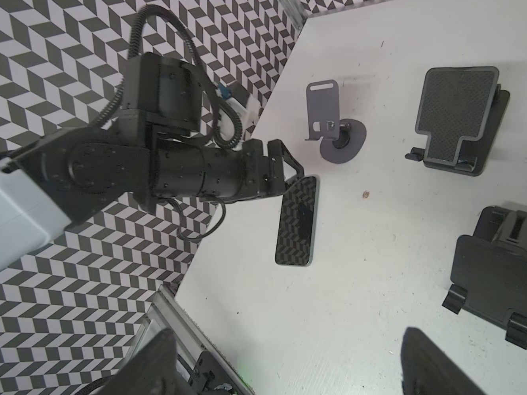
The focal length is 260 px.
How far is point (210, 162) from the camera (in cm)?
29.0
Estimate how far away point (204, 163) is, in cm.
28.5
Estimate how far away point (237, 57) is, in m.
0.600
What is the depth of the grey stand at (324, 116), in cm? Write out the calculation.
Real size ≈ 12.8 cm
Edges: (306, 88), (352, 158)
Size in pixels = √((352 − 306)² + (158 − 88)²) = 84 px
Depth = focal length × real size / size in pixels = 260 × 12.8 / 84 = 39.6 cm
